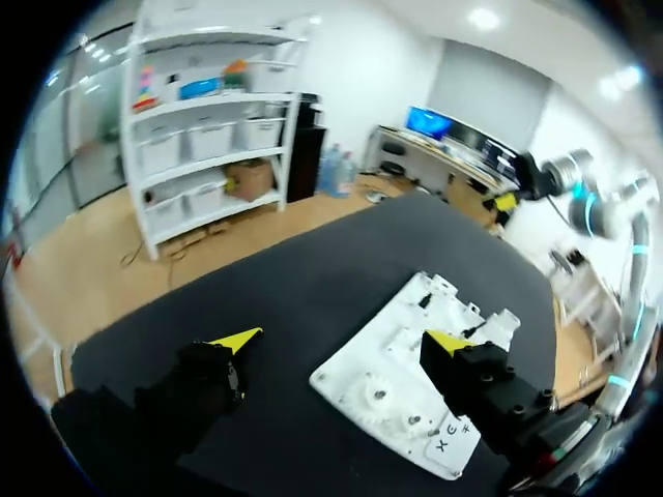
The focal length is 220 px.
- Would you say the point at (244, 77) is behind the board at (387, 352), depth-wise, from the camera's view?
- Yes
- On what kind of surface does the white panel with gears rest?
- A black tabletop
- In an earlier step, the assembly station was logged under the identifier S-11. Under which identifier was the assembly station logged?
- S-11
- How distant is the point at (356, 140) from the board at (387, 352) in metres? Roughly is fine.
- Approx. 2.6m
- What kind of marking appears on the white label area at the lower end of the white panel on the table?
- Dark printed symbols
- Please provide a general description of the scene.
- A white panel fitted with gears and other small parts lies on a dark table, with black gripper parts with yellow tips in the foreground. A robotic arm with glowing cyan rings stands to the right. Behind the table are a white shelving unit holding bins and a desk with monitors.
